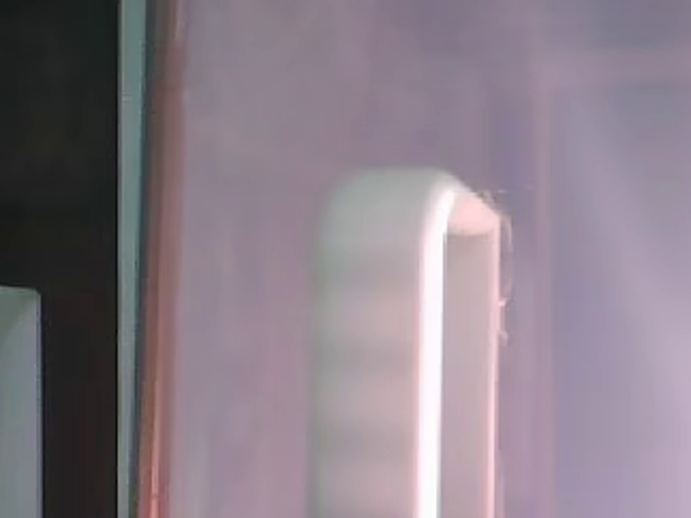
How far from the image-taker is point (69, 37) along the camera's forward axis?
1.056ft

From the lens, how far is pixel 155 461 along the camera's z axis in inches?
11.44

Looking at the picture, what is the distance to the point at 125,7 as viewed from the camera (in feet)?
1.032

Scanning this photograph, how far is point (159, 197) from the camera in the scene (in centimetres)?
29.5

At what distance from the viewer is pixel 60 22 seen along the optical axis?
32.3 cm

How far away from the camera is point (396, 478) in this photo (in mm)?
93

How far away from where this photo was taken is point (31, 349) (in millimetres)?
308

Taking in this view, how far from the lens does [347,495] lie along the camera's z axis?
9.3cm

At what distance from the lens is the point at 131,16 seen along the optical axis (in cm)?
31.3
